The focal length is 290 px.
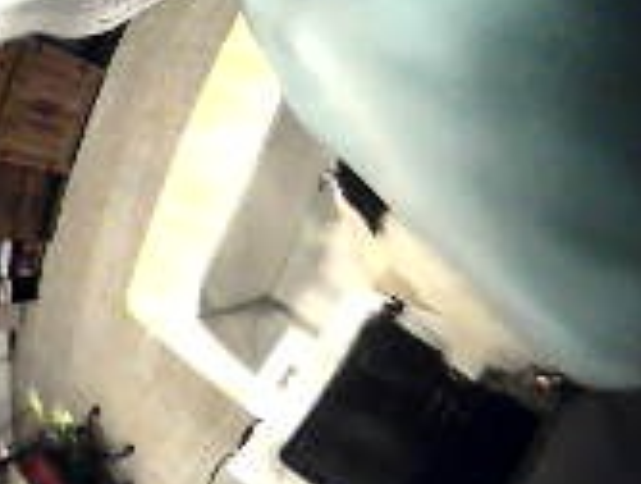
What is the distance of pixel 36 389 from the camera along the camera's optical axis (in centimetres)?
167.1

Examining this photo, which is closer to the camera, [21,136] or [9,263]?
[21,136]

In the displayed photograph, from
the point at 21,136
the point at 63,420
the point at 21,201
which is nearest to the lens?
the point at 21,136

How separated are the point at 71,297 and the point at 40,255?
0.618 meters

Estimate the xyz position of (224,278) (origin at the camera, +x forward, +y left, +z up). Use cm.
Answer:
(24.3, 8.3, -3.1)

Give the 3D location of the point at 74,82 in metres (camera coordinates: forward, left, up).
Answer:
(1.317, 1.483, 1.146)

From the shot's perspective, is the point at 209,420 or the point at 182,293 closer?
the point at 182,293

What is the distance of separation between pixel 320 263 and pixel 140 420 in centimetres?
179.0

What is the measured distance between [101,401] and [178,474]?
0.776 m

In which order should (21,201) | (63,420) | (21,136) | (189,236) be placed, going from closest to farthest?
(189,236) < (21,136) < (21,201) < (63,420)

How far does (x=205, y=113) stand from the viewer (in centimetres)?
39.6

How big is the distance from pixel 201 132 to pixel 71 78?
187.6cm

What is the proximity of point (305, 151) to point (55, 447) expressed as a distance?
2.687 meters

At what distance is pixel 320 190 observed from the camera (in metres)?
0.354

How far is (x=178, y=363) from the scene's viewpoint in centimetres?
126.7

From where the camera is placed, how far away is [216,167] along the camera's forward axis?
390 millimetres

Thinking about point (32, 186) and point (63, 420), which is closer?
point (32, 186)

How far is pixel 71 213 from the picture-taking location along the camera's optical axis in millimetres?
1530

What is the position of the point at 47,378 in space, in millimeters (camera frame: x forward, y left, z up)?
(1602, 2345, -1205)

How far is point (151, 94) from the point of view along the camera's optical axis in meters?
1.377

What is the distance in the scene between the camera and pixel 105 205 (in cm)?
143.4

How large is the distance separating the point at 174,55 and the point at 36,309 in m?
2.365

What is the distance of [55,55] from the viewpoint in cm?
111.4
